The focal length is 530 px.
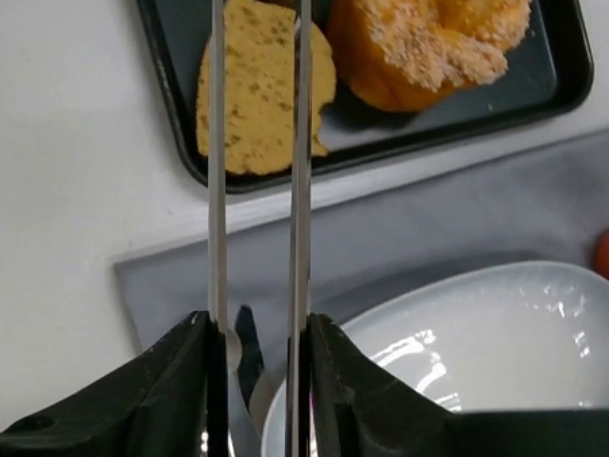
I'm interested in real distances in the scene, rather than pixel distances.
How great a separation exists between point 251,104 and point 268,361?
17.3cm

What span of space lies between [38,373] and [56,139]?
150 mm

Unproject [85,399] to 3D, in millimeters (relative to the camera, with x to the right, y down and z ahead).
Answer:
(-36, 28, 83)

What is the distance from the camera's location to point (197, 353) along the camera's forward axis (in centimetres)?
12.7

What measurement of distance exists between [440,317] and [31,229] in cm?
28.9

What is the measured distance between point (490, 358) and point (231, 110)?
0.27 meters

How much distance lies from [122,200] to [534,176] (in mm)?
316

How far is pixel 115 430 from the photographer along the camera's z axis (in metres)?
0.07

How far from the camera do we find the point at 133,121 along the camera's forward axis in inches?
13.89

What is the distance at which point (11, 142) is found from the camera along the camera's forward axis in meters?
0.33

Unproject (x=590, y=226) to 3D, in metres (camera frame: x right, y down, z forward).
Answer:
(0.237, -0.001, 0.448)

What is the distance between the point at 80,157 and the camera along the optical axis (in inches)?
13.41

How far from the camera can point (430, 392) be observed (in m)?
0.39

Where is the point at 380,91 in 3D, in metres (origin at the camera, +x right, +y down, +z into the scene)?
(0.053, -0.096, 0.381)

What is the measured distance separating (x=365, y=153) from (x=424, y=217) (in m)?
0.07

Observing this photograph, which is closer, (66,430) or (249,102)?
(66,430)

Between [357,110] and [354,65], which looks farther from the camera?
[357,110]

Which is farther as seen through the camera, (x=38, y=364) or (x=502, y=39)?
(x=502, y=39)

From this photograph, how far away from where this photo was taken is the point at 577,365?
425 millimetres

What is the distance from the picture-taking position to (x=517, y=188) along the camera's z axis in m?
0.43

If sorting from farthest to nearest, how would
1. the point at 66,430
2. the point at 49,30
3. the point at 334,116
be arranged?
1. the point at 334,116
2. the point at 49,30
3. the point at 66,430

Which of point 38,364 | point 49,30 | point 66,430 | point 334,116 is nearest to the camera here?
point 66,430

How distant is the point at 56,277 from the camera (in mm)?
329
